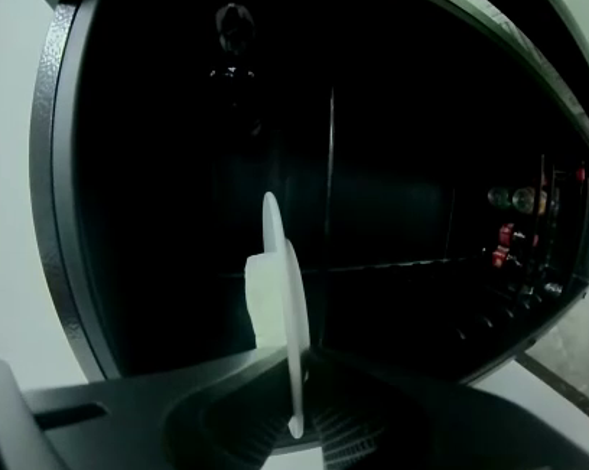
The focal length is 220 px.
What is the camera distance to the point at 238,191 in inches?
14.82

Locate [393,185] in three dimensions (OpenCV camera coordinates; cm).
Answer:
(20.6, -10.6, 42.5)

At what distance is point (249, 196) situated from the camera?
381 mm

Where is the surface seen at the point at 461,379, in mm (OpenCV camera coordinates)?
(177, 155, 167)

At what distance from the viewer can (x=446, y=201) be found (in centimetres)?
44.8

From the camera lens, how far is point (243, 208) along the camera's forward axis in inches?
15.14

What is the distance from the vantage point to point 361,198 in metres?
0.424

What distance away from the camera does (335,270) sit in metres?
0.451

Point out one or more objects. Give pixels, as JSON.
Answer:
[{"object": "plate", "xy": [295, 316]}]

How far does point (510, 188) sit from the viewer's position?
360 millimetres

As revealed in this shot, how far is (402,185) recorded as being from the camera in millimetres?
427
